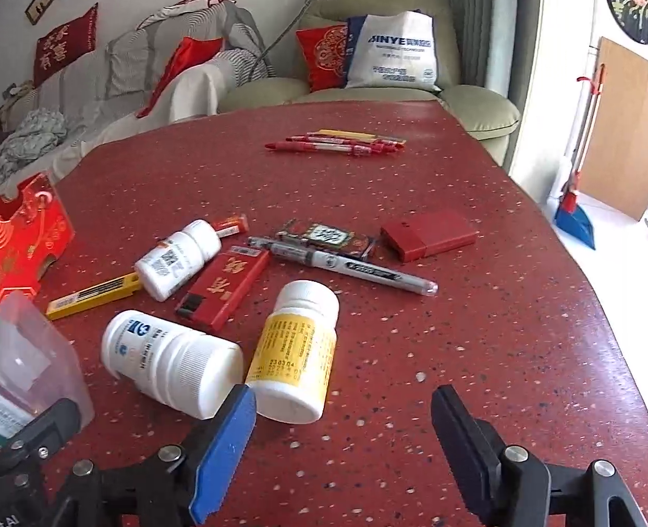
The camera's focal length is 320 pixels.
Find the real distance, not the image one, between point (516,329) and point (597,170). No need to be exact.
Approx. 188cm

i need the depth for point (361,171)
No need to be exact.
Approx. 32cm

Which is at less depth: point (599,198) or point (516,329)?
Point (516,329)

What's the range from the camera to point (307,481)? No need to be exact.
Approx. 11cm

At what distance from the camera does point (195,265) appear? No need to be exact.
Approx. 21cm

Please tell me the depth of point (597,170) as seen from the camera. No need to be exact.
Approx. 127cm

